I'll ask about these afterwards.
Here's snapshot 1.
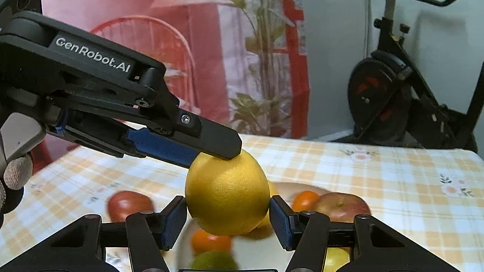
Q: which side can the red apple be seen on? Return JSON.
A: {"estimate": "right"}
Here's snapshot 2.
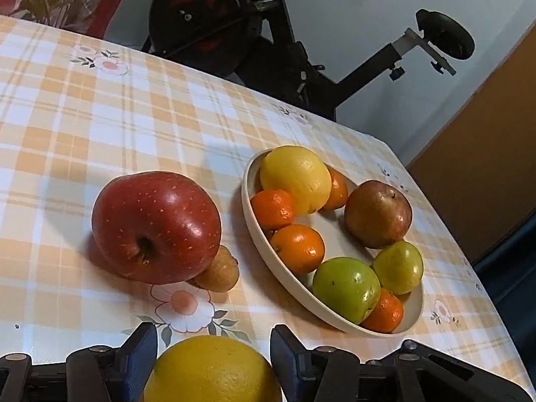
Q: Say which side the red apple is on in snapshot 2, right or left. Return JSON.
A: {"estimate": "left"}
